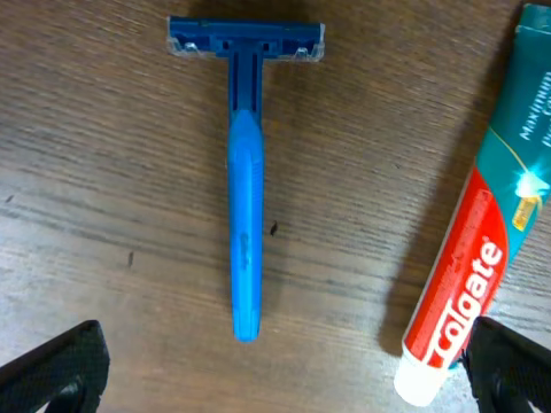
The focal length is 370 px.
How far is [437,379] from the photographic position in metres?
0.140

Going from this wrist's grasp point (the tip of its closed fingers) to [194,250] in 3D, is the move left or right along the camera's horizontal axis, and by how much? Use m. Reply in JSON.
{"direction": "left", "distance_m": 0.033}

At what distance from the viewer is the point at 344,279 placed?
0.146 meters

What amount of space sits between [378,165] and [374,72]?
0.100ft

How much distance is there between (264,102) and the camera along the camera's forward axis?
11.8 centimetres

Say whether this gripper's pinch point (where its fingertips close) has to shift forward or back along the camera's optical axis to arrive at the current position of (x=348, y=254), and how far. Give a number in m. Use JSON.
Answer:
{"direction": "forward", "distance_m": 0.046}

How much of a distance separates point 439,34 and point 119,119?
0.102m

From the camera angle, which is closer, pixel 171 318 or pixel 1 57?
pixel 1 57

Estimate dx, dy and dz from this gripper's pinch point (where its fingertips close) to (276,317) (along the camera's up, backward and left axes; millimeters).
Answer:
(-12, -59, 3)

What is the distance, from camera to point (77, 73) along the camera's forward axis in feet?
0.376

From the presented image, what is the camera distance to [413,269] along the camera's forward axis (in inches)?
5.69

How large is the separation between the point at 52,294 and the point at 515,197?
0.171 metres

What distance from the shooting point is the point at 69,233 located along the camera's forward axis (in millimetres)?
137

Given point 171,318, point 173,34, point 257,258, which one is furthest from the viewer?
point 171,318

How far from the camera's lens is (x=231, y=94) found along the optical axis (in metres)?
0.103

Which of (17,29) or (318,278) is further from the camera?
(318,278)

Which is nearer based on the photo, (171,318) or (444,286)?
(444,286)

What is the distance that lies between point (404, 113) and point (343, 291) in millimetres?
73

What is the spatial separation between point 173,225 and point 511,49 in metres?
0.125

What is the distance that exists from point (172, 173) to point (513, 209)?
0.112 meters

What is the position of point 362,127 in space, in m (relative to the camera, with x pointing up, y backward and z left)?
(0.026, -0.121, -0.029)

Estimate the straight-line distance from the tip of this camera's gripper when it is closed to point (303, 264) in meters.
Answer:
0.050

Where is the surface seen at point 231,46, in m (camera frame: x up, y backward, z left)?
(0.043, -0.101, 0.012)

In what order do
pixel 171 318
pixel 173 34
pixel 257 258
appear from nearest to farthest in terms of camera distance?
1. pixel 173 34
2. pixel 257 258
3. pixel 171 318

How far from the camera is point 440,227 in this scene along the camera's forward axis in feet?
0.449

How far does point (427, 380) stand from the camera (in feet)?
0.462

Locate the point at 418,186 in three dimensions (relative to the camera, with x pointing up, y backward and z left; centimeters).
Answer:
(0.7, -13.0, -5.1)
